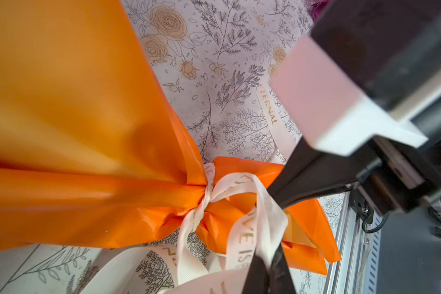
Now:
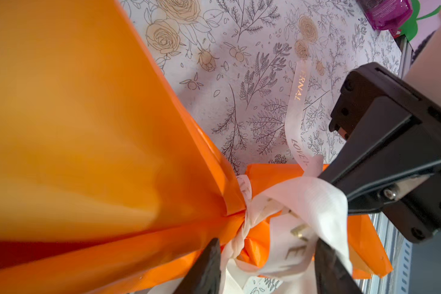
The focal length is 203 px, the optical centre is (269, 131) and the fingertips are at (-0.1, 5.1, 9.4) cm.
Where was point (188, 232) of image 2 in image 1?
[148, 188]
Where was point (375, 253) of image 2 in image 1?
[326, 244]
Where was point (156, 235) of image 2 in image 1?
[116, 181]
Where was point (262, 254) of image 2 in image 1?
[220, 230]
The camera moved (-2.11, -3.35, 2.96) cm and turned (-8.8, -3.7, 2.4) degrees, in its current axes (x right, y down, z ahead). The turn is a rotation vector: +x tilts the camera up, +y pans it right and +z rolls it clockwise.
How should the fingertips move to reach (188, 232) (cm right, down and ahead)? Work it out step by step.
Match in image 1: (148, 188)
Lens distortion: small
Corrected for the turn = (148, 188) rotated by (8.8, 3.7, -2.4) degrees = (170, 159)
Shift in y = 159 − 232 = -73 px
Pixels from centre = 159 − 131 = 28 px
Depth = (focal length × move down − pixels from centre × move ahead) / shift = (203 × (-3.35) − 28 × 2.96) / (-73) = (-680.05 − 82.88) / (-73) = -762.93 / (-73) = 10.5 cm
Right of the camera ≈ -4.2 cm
Down from the camera ≈ 4.9 cm
From the fingertips = (right, down, depth) − fingertips = (-4.2, 4.9, 10.5) − (-0.1, 5.1, 9.4) = (-4.1, -0.2, 1.1) cm
Between the fingers? maybe
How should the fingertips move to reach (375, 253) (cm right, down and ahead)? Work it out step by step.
Match in image 1: (326, 244)
Lens distortion: small
Corrected for the turn = (326, 244) rotated by (8.8, 3.7, -2.4) degrees = (340, 205)
Shift in y = 205 − 253 = -48 px
Pixels from centre = 205 − 131 = 74 px
Depth = (focal length × move down − pixels from centre × move ahead) / shift = (203 × (-3.35) − 74 × 2.96) / (-48) = (-680.05 − 219.04) / (-48) = -899.09 / (-48) = 18.7 cm
Right of the camera ≈ 9.8 cm
Down from the camera ≈ 10.6 cm
From the fingertips = (right, down, depth) − fingertips = (9.8, 10.6, 18.7) − (-0.1, 5.1, 9.4) = (9.9, 5.5, 9.3) cm
Between the fingers? no
